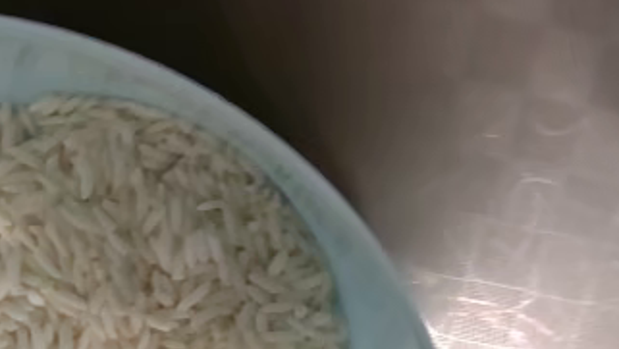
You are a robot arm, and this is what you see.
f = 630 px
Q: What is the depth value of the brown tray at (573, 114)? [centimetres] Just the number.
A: 11.4
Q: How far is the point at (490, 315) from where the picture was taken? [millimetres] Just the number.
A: 122
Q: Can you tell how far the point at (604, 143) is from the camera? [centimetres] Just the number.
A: 11.5
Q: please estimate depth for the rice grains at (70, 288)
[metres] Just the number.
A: 0.106
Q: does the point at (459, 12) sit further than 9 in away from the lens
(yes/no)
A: no
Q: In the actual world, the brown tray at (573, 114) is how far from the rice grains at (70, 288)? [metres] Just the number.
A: 0.094
